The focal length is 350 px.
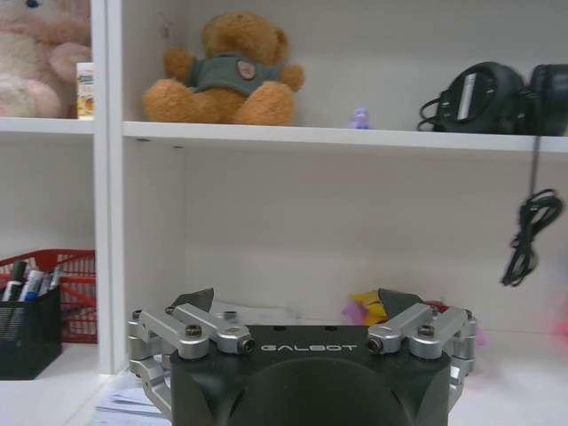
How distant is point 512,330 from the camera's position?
674 millimetres

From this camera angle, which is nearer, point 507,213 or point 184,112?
point 184,112

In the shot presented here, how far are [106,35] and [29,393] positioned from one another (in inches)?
17.99

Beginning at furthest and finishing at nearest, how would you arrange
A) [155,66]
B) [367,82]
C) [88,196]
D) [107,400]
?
[88,196], [367,82], [155,66], [107,400]

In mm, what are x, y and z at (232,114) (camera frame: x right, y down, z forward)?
(-72, -154, 525)

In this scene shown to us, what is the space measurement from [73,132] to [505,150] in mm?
537

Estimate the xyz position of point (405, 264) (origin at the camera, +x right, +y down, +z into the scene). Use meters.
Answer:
(0.243, 0.095, 0.671)

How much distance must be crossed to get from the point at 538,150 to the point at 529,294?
386 mm

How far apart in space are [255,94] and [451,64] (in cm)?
39.2

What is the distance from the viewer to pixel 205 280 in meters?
0.706

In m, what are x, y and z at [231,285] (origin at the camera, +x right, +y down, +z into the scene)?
(-0.098, 0.141, 0.702)

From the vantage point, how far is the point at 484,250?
0.656 meters

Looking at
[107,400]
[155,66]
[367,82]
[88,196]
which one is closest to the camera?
[107,400]

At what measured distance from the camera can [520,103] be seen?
0.420 meters

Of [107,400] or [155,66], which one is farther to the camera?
[155,66]

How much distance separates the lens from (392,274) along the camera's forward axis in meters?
0.675

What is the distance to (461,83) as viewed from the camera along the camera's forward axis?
0.466m

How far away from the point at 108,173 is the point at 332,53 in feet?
1.449

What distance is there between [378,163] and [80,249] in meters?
0.615

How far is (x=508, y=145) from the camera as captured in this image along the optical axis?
41.0 centimetres

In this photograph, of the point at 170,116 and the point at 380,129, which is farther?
the point at 380,129

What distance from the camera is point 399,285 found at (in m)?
0.675

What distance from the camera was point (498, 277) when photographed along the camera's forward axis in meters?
0.661
